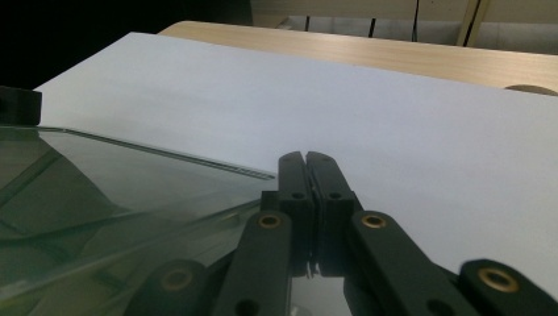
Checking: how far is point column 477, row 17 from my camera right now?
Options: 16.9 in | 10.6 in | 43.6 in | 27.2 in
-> 43.6 in
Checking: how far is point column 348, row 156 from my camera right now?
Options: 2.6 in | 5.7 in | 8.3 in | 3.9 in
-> 8.3 in
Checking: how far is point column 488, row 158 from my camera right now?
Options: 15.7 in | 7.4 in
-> 7.4 in
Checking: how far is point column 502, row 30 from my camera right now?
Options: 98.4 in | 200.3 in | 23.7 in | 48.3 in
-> 48.3 in
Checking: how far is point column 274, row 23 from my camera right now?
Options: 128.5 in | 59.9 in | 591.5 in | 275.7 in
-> 59.9 in
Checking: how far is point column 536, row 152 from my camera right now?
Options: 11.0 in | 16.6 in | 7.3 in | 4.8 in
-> 7.3 in
